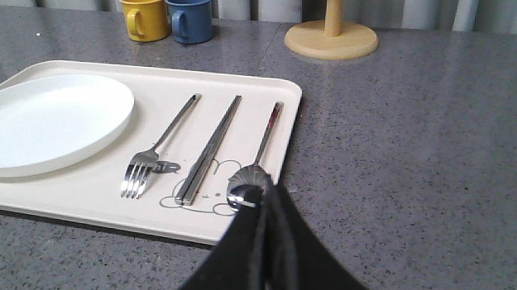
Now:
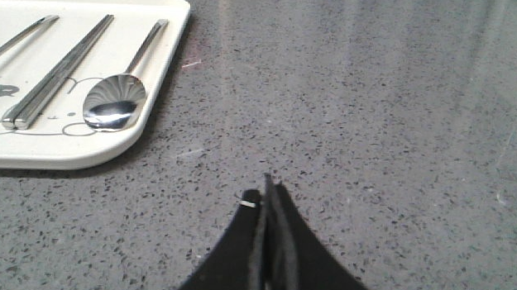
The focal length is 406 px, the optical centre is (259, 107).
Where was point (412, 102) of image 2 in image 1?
[490, 210]
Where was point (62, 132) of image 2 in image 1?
[213, 211]
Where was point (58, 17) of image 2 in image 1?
[201, 96]
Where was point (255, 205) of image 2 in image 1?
on the gripper
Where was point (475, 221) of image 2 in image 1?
out of view
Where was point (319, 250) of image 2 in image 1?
on the gripper
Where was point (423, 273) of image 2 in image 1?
out of view
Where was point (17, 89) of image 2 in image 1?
[179, 167]
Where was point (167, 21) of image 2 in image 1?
[282, 105]
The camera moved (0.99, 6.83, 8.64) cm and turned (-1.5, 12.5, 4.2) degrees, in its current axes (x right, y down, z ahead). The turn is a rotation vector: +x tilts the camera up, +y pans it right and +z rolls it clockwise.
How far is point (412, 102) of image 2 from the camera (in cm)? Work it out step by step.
In image 1: (490, 210)
Lens distortion: small
Corrected for the turn = (490, 210) rotated by (1.5, -12.5, -4.2) degrees = (389, 177)
Shift in y = 177 - 102 = 75 px
Pixels from centre = 177 - 107 = 70 px
Depth = (focal length * move down - pixels from centre * move ahead) / shift = (406 * 6.83 - 70 * 8.64) / 75 = (2772.98 - 604.8) / 75 = 2168.18 / 75 = 28.9 cm
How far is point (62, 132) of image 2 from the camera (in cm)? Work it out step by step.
In image 1: (213, 211)
Lens distortion: small
Corrected for the turn = (213, 211) rotated by (1.5, -12.5, -4.2) degrees = (128, 211)
Shift in y = 211 - 132 = 79 px
Pixels from centre = 211 - 107 = 104 px
Depth = (focal length * move down - pixels from centre * move ahead) / shift = (406 * 6.83 - 104 * 8.64) / 79 = (2772.98 - 898.56) / 79 = 1874.42 / 79 = 23.7 cm
